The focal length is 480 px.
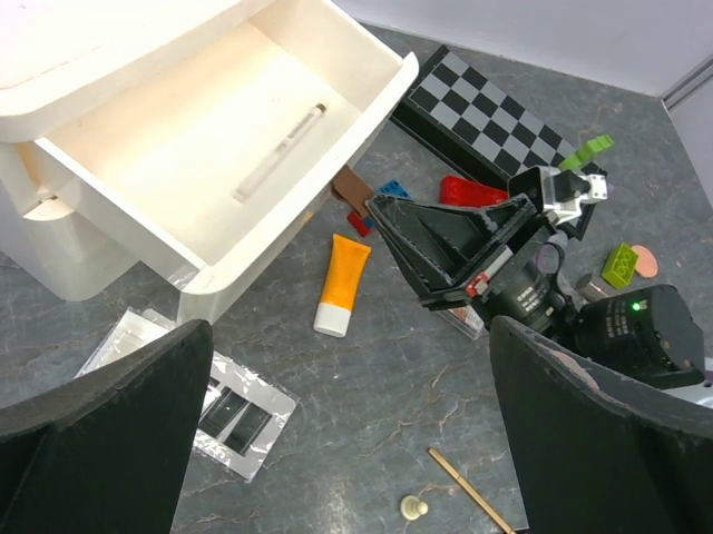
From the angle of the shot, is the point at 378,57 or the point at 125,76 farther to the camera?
the point at 378,57

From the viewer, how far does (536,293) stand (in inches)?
13.39

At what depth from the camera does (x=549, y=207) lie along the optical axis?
37.7 cm

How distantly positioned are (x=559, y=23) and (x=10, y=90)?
0.822 m

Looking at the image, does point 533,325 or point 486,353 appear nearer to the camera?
point 533,325

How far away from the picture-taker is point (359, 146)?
32.7 cm

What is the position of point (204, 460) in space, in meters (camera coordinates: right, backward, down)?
(-0.132, -0.415, 0.168)

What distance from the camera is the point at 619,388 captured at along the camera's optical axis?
8.9 centimetres

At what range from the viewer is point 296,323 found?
0.497 metres

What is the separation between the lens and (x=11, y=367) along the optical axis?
15.55 inches

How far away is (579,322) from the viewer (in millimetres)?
330

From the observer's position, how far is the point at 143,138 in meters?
0.340

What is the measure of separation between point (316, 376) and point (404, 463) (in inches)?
4.79

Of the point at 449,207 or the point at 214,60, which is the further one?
the point at 214,60

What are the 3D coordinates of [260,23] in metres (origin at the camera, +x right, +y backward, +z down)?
(-0.084, -0.416, -0.211)

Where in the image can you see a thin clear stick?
(279, 150)

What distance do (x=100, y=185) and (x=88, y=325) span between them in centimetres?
22.6

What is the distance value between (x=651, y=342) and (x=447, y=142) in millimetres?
419
